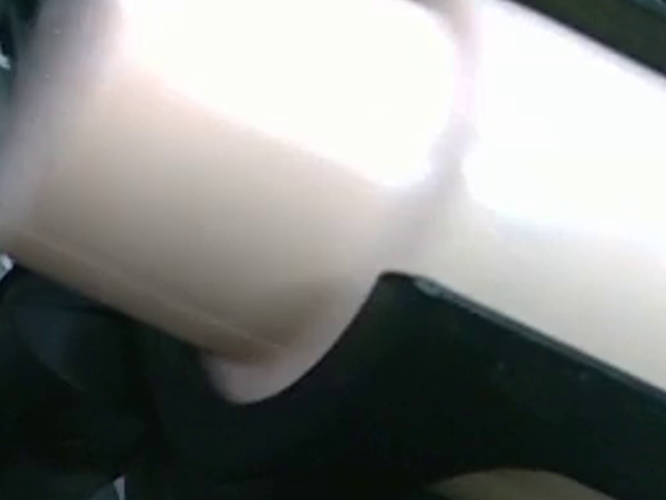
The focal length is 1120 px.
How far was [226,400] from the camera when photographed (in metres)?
0.076

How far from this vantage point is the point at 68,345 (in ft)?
0.314

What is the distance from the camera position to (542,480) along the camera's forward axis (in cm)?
7.4

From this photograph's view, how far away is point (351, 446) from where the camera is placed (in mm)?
71

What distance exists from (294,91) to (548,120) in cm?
1.6

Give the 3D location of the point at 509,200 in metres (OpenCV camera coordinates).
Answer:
(0.009, -0.003, 0.068)

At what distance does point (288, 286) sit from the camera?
0.218ft

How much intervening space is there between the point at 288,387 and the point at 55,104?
23 millimetres

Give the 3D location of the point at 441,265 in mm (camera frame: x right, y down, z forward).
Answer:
(6, 1, 67)

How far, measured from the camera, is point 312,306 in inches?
2.66

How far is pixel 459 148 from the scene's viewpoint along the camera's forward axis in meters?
0.067

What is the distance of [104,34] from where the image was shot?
0.202ft

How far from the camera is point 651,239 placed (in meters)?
0.072

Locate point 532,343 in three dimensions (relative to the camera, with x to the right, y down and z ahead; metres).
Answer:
(0.011, 0.005, 0.068)

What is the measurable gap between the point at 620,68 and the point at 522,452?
0.082ft

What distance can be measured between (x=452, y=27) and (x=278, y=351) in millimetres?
22
